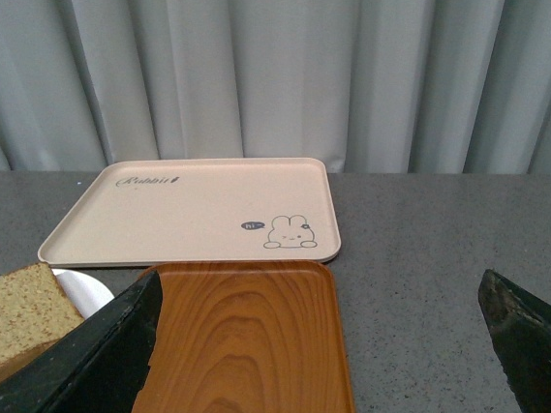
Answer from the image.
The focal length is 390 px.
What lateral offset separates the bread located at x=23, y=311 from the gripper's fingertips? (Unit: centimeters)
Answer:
23.3 cm to the left.
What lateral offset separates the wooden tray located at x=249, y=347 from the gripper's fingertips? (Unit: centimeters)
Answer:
3.9 cm to the left.
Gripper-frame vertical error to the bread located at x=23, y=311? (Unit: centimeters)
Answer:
18.6 cm down.
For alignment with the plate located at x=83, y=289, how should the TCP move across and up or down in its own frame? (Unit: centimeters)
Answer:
21.1 cm to the left and 21.3 cm down.
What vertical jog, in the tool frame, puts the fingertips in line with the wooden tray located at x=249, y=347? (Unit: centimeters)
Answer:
23.8 cm down.
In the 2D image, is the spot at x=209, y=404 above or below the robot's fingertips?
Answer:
Below.
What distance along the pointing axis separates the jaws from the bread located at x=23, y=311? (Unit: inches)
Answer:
6.3 in.
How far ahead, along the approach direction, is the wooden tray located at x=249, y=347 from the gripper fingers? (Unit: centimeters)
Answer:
16.4 cm.
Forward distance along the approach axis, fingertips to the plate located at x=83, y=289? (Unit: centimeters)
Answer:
21.3 cm.
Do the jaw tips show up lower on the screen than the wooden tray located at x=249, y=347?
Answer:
No.
